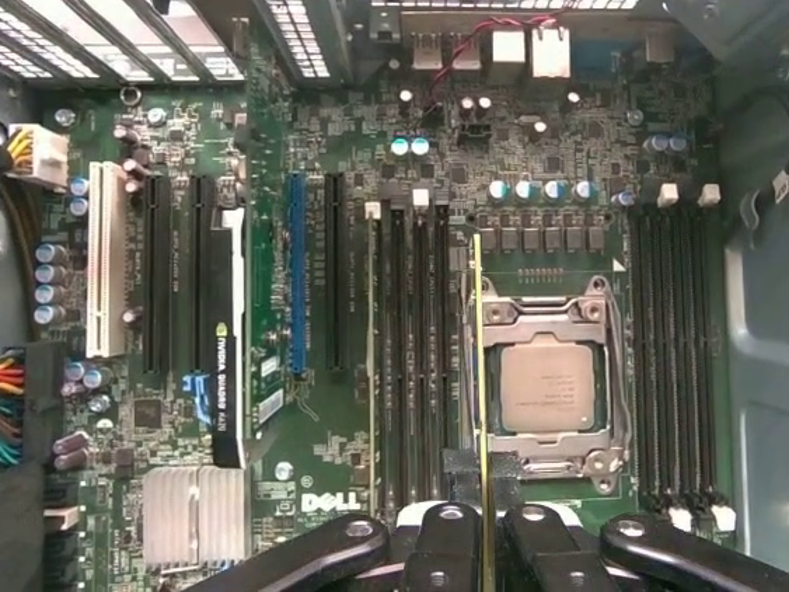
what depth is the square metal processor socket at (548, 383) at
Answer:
approximately 25.5 cm
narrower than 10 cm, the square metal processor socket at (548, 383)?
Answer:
yes
